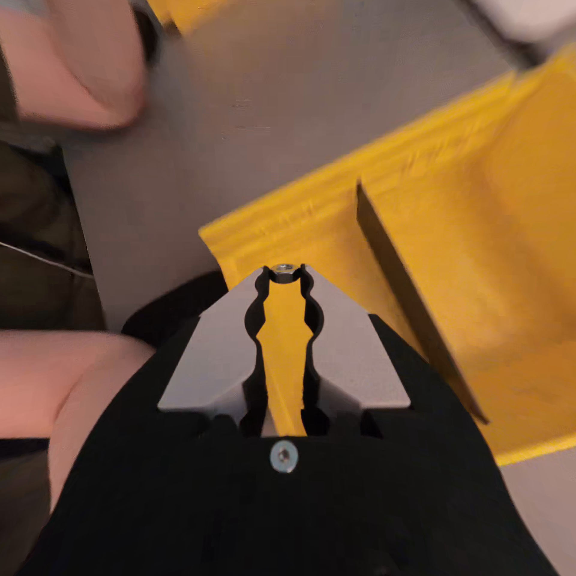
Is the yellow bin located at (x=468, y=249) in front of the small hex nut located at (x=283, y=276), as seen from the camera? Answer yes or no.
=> no
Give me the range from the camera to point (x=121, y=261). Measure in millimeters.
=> ~338 mm
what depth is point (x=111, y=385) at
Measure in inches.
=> ~8.2 in
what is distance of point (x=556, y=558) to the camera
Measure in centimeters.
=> ~20.1 cm
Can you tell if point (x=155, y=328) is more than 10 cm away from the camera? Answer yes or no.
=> yes
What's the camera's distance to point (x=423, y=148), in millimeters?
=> ~191 mm
